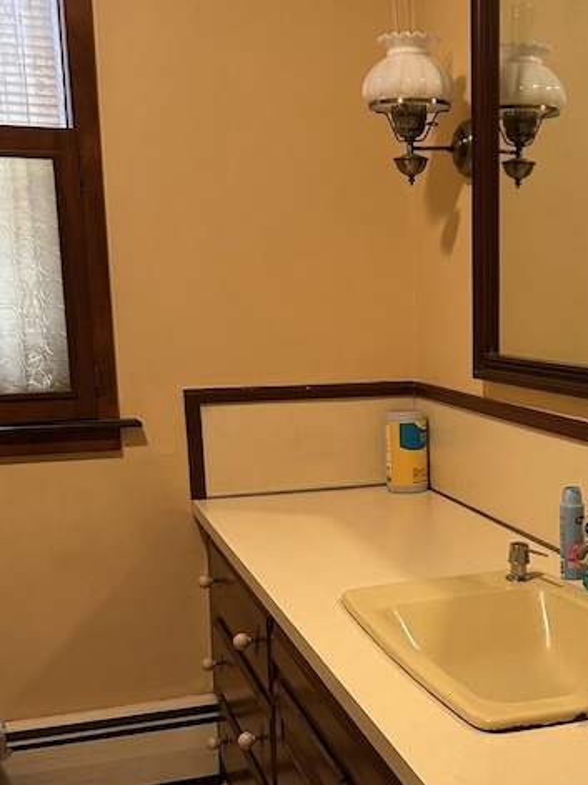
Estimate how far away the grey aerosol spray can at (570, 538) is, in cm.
186.7
